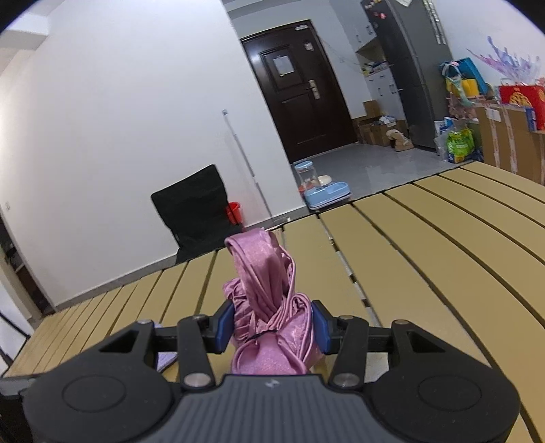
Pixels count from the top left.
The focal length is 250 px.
Find the depth of the spot at pixel 212,204.
4 ft.
Find the depth of the spot at pixel 75,294.
6 ft.
Find the depth of the spot at pixel 56,261.
6 ft.
Find the depth of the spot at pixel 188,87.
4 ft.
Find the depth of the spot at pixel 135,258.
6 ft.
Find the depth of the spot at pixel 371,170.
7 ft.
Estimate how far from the lens the spot at pixel 267,82 is.
11 ft.
what is distance between the spot at pixel 135,258 and the spot at pixel 75,294
3 ft.
